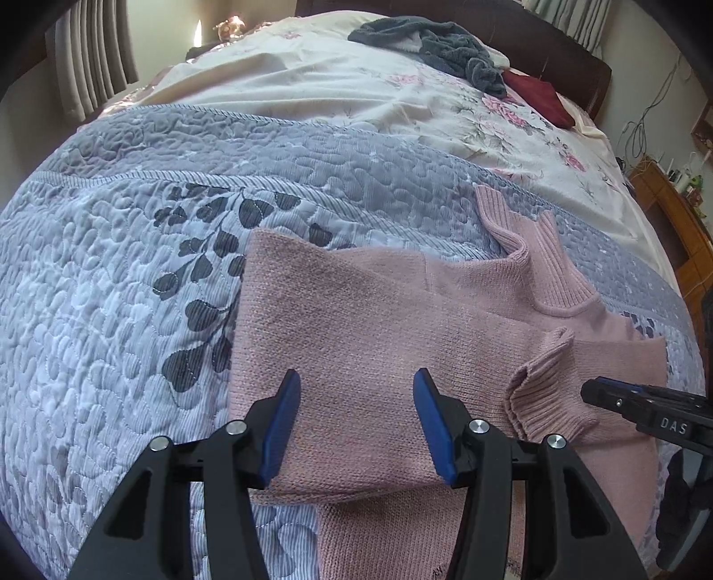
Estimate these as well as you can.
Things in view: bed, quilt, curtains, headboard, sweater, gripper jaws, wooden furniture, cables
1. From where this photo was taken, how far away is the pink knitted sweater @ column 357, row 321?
Around 153 mm
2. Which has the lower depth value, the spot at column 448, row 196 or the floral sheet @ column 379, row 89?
The spot at column 448, row 196
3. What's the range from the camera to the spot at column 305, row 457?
Around 107 mm
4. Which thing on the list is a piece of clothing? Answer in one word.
Sweater
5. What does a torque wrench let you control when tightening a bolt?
The amount of torque applied
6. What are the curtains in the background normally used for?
They are used to cover a window to block light and give privacy.
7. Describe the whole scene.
A pink knitted garment lies partly folded on a bed with a pale blue quilted cover, and black gripper jaws with blue tips reach in from the bottom and right. Behind it are floral bedding, a dark grey cloth, a dark red item and a dark headboard. Curtains hang at the back, and wooden furniture and loose cables are on the right.
